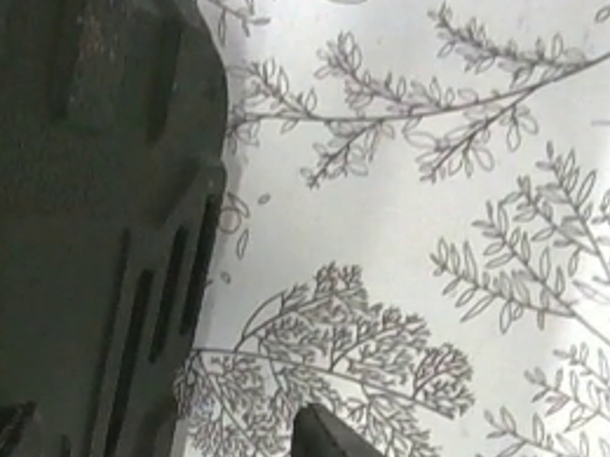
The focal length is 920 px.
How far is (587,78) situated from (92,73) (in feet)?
0.37

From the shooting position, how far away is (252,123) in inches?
8.74

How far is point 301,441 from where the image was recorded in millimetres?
136

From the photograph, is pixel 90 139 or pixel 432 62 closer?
pixel 90 139

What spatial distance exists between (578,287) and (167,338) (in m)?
0.09

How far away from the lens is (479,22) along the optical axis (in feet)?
0.70

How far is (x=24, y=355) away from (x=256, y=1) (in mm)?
112

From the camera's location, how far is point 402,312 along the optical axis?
0.714ft

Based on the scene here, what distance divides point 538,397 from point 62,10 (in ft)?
0.45

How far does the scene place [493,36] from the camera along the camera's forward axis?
21.4cm

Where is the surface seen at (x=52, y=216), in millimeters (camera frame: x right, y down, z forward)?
(-41, -2, 145)

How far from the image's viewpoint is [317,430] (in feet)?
0.42

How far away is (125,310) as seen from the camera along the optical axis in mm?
180

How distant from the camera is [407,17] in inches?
8.53

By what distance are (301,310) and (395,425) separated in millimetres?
35

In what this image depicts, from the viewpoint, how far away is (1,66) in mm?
125

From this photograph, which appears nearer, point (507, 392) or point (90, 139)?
point (90, 139)

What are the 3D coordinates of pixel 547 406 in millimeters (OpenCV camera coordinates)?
(54, 40, 213)

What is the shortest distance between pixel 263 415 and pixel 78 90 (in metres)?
0.11

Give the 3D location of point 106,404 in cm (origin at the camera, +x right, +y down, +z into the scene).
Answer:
(-4.0, 3.5, 18.0)
